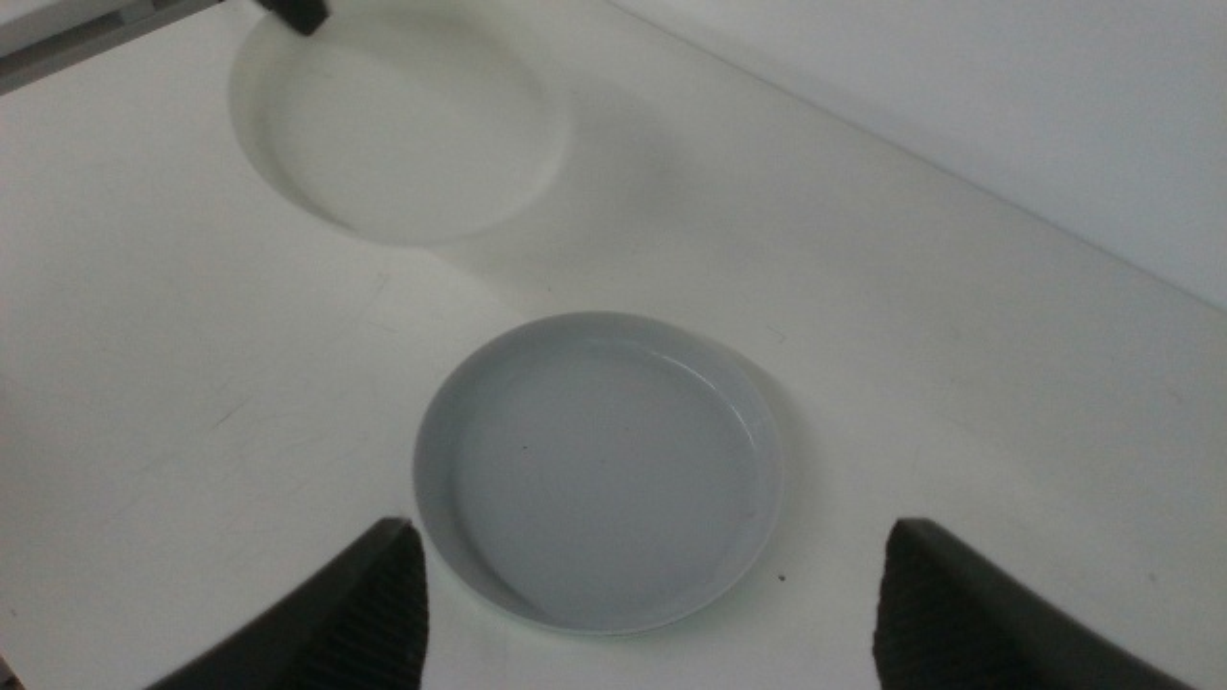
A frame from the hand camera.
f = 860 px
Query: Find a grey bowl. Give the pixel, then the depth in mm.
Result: [599, 470], 442 mm
